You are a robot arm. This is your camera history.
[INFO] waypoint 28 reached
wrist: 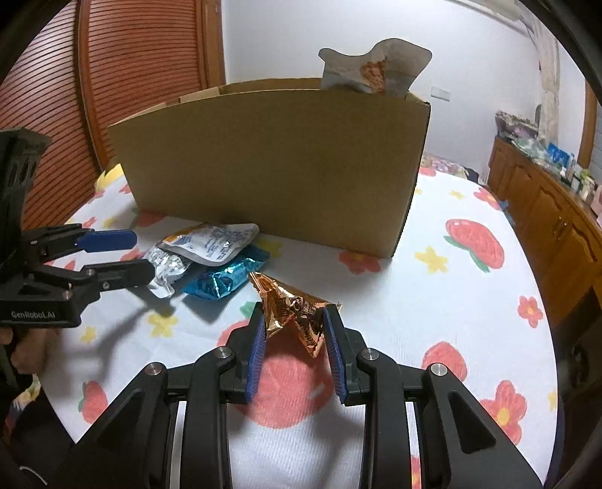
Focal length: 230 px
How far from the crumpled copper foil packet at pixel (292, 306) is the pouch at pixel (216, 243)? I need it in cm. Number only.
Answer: 9
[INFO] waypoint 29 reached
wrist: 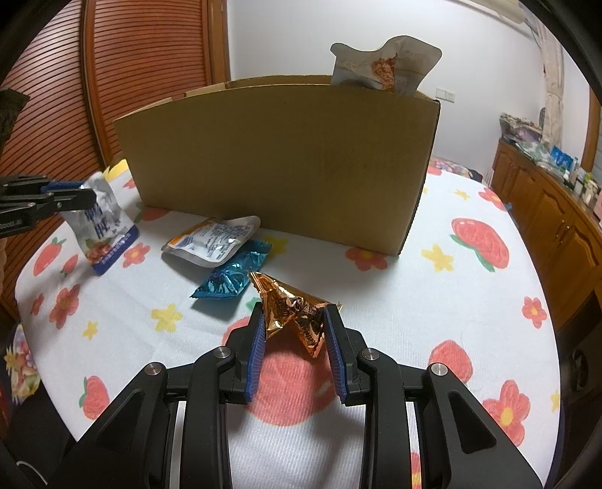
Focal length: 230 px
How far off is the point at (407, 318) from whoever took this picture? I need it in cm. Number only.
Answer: 13
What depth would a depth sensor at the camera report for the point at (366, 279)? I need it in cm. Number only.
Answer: 16
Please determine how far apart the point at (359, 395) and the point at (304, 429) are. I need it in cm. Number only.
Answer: 5
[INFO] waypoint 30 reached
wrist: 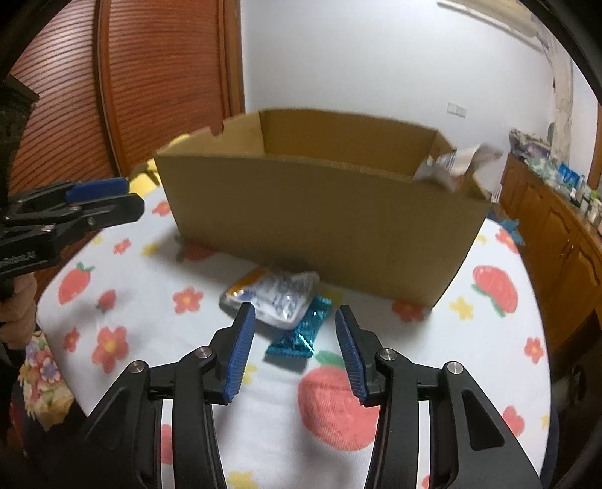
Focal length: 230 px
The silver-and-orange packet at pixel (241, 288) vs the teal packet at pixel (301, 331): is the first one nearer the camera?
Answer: Nope
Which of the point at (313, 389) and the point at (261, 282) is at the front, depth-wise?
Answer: point at (313, 389)
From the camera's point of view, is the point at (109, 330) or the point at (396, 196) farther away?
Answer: point at (109, 330)
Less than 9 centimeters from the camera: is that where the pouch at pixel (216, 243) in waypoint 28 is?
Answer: Nope
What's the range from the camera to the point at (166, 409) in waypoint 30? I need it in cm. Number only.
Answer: 13
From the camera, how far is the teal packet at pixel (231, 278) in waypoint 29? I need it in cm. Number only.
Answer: 15
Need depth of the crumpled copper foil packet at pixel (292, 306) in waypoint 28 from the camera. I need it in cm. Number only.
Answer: 11
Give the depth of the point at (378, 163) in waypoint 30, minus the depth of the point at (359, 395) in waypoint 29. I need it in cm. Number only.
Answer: 27
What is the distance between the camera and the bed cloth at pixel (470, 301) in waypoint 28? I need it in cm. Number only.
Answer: 14
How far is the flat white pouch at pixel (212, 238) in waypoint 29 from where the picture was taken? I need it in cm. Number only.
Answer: 17
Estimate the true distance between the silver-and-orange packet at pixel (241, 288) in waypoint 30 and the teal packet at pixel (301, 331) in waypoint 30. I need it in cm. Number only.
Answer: 7
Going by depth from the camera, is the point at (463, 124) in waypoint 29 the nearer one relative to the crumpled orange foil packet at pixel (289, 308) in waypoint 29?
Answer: Nope
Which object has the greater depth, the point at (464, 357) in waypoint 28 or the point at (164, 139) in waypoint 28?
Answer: point at (164, 139) in waypoint 28
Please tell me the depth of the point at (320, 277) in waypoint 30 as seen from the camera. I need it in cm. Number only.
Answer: 22
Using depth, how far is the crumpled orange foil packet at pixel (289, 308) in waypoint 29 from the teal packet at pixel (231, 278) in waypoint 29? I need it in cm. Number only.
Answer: 6
